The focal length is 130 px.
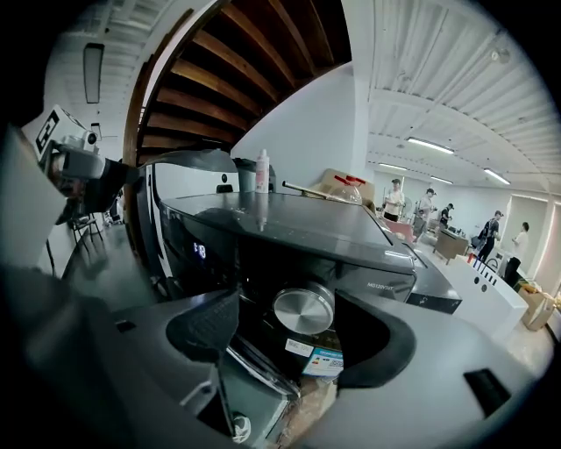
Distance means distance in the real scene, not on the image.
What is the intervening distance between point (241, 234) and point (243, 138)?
2.02 metres

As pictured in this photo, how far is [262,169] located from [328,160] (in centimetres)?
109.6

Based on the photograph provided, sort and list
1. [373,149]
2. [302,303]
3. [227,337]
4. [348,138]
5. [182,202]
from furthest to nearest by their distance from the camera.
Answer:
[373,149], [348,138], [182,202], [302,303], [227,337]

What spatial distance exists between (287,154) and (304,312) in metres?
1.71

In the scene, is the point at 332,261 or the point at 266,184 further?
the point at 266,184

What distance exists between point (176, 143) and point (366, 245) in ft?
6.51

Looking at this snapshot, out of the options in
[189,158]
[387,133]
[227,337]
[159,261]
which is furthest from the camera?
[387,133]

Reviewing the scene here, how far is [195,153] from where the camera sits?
570 millimetres

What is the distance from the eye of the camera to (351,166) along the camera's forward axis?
1.31 m

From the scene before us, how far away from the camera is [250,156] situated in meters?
1.70

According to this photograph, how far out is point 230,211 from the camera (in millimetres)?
209

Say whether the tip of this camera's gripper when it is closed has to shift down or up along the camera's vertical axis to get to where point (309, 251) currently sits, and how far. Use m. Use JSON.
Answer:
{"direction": "up", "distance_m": 0.028}

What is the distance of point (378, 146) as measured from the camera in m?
3.39

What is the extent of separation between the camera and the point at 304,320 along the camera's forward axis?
0.12 m

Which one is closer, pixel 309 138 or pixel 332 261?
pixel 332 261

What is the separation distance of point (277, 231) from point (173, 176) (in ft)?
2.22

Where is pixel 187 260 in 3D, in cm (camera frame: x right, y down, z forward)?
(-19.7, 7.2, 23.7)

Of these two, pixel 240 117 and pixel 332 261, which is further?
pixel 240 117

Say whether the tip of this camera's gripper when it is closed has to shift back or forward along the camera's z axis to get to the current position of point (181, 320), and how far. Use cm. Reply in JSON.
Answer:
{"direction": "back", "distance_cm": 6.4}

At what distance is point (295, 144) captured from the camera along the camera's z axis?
56.86 inches

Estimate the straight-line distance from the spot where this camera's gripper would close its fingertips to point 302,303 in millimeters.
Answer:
35

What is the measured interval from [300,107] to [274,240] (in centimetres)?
182.6

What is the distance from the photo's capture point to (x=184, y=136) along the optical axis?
1196 millimetres

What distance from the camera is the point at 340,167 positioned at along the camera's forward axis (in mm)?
1362

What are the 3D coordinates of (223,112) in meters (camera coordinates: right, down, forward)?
(-0.675, -1.298, 1.170)

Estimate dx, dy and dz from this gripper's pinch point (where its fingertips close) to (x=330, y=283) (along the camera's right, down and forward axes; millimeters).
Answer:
(54, 4, 14)

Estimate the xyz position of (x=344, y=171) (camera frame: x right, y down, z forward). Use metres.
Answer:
(0.701, -0.619, 1.360)
